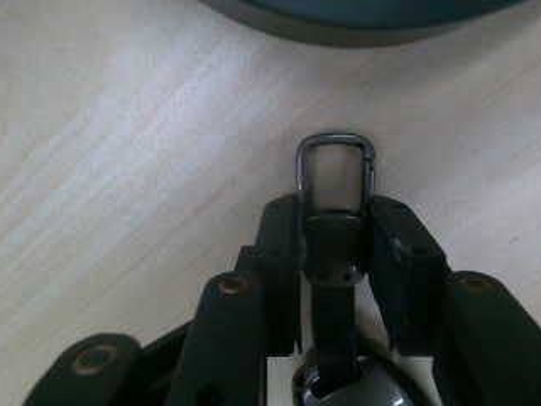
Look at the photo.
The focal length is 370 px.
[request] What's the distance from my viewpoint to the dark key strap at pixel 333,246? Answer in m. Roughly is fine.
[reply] 0.09 m
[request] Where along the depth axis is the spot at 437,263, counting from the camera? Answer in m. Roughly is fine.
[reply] 0.07 m
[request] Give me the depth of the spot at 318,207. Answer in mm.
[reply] 91 mm
